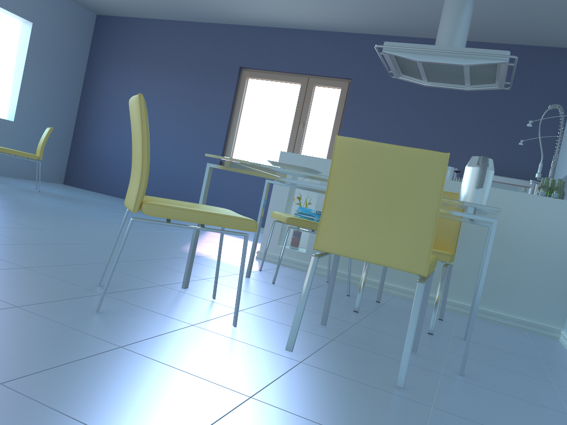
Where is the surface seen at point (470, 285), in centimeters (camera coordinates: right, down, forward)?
(115, 45, 302)

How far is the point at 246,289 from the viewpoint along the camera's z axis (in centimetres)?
239

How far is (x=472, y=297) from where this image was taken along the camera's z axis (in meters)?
3.01

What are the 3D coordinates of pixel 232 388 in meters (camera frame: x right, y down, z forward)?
(-0.12, 0.42, 1.18)

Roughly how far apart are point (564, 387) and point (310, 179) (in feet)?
4.17

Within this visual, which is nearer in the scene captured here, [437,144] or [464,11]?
[464,11]

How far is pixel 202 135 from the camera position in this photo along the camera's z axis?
6334mm

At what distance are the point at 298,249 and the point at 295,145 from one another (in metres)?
2.64

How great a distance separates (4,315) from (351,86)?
4.87 metres

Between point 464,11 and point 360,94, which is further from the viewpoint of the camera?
point 360,94

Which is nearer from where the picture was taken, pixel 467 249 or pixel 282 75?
pixel 467 249

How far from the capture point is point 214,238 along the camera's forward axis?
4267mm

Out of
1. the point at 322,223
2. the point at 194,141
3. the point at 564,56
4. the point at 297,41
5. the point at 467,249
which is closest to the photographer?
the point at 322,223

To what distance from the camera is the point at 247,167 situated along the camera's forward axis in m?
2.24

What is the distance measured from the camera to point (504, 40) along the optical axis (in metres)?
4.99

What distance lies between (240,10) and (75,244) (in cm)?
403

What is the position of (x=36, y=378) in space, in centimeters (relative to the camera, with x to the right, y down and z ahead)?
(-52, 35, 102)

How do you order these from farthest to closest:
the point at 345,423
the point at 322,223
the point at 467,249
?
the point at 467,249 > the point at 322,223 > the point at 345,423

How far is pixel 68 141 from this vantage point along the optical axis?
279 inches

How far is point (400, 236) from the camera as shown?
148 centimetres

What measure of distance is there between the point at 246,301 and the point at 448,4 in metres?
2.56

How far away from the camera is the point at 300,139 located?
5.88 meters

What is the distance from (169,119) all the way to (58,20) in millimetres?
1973
